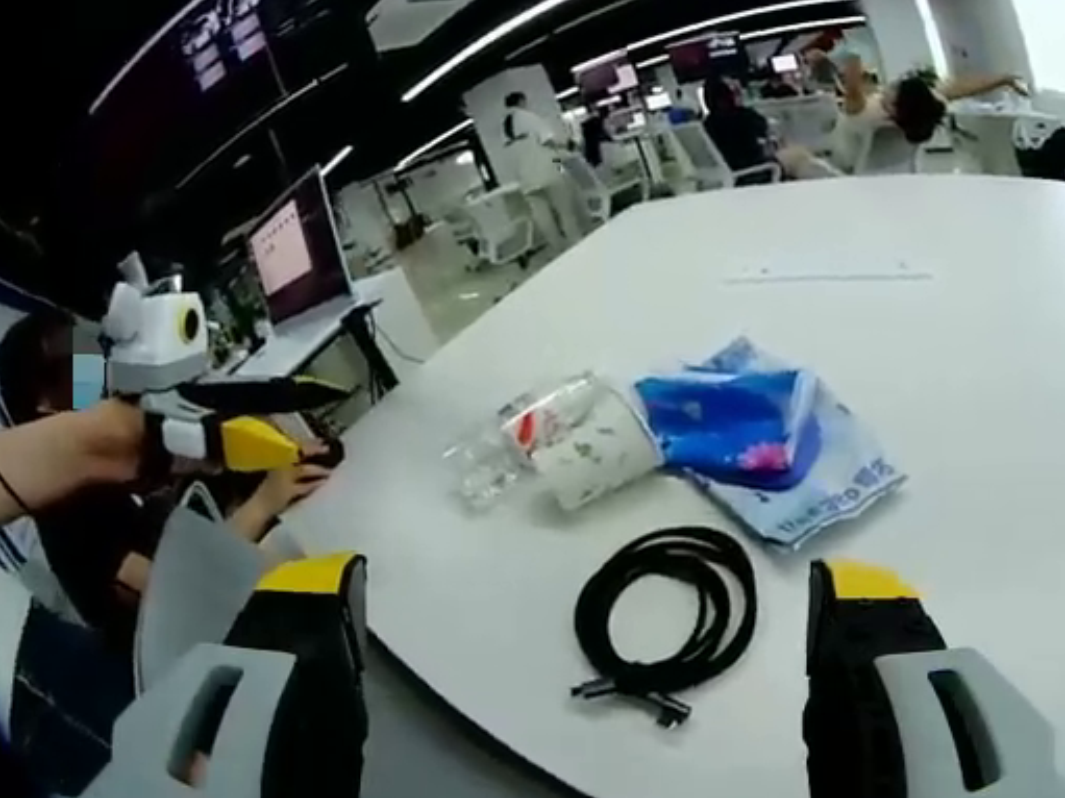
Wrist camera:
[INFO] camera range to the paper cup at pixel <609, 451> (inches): 11.8
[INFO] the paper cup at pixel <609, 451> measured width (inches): 2.1
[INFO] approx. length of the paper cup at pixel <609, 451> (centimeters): 8.1
